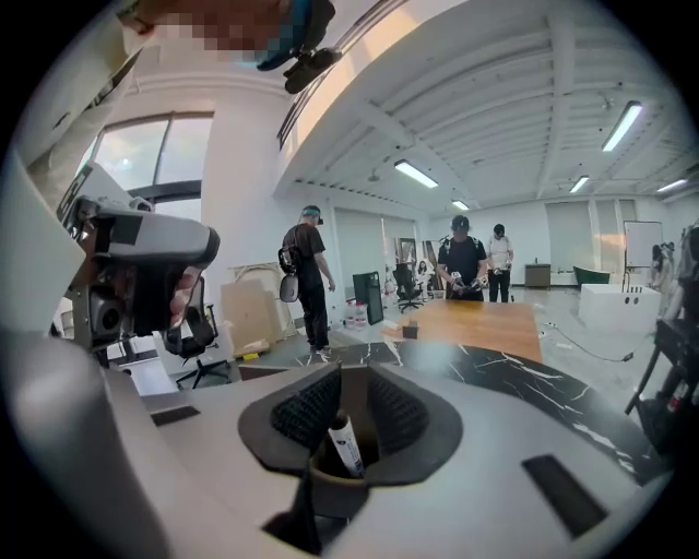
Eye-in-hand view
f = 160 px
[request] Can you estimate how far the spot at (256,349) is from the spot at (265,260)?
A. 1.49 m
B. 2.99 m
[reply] A. 1.49 m
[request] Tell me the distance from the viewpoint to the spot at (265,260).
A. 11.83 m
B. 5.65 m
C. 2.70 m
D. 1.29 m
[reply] C. 2.70 m
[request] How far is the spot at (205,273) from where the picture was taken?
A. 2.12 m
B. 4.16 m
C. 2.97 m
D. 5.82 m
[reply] A. 2.12 m
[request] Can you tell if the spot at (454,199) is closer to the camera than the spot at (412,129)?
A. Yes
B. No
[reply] B. No
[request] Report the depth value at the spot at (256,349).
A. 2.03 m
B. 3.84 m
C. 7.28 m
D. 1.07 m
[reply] A. 2.03 m
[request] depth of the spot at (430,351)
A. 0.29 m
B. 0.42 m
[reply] B. 0.42 m
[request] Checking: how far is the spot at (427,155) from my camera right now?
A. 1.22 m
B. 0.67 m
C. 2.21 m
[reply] C. 2.21 m
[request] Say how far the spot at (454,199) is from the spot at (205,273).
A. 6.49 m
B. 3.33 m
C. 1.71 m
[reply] A. 6.49 m
